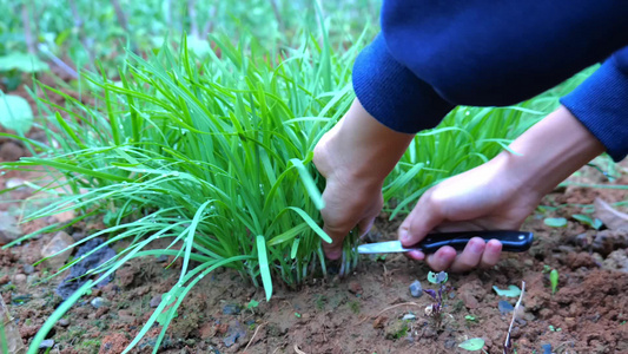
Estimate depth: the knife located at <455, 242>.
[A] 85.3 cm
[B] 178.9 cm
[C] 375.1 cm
A
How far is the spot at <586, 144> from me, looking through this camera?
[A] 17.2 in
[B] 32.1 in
B
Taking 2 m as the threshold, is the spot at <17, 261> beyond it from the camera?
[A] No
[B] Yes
A
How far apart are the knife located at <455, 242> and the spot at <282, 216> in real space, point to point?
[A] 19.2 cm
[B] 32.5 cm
A
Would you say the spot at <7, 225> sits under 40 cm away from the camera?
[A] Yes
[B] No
B
